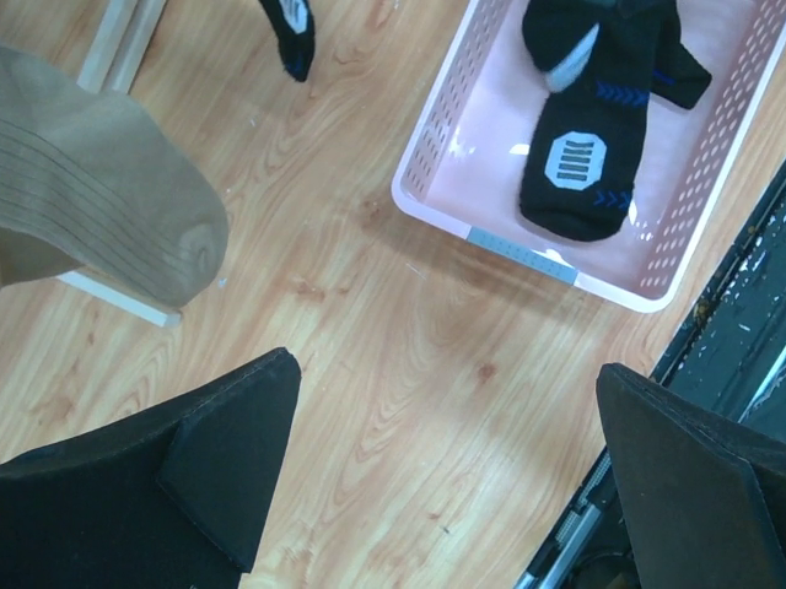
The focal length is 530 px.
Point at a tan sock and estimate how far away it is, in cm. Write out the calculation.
Location: (50, 162)
Endpoints: (23, 233), (86, 93)
Span in the image = √((86 - 23)² + (233 - 93)²) = 154 px
Actual span ≈ 6.7 cm
Distance from the camera = focal length × actual span / span in the image = 530 × 6.7 / 154 = 23.1 cm
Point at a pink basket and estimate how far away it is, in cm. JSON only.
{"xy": [459, 172], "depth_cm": 45.2}
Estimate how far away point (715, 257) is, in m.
0.435
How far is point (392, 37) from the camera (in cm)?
46.3
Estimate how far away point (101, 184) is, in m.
0.236
